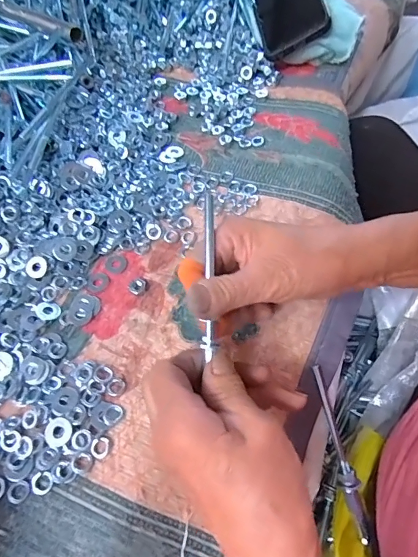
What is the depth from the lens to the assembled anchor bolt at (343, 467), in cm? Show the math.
Edge pixels: (312, 369), (369, 536)
Real size parallel to the image plane ≈ 14.1 cm
Size in pixels = √((369 − 312)² + (536 − 369)²) = 176 px
Focal length ≈ 400 px
Depth = focal length × real size / size in pixels = 400 × 14.1 / 176 = 32.0 cm
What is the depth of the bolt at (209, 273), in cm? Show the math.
Edge pixels: (209, 192), (208, 362)
Real size parallel to the image plane ≈ 10.8 cm
Size in pixels = √((209 − 208)² + (362 − 192)²) = 170 px
Depth = focal length × real size / size in pixels = 400 × 10.8 / 170 = 25.4 cm
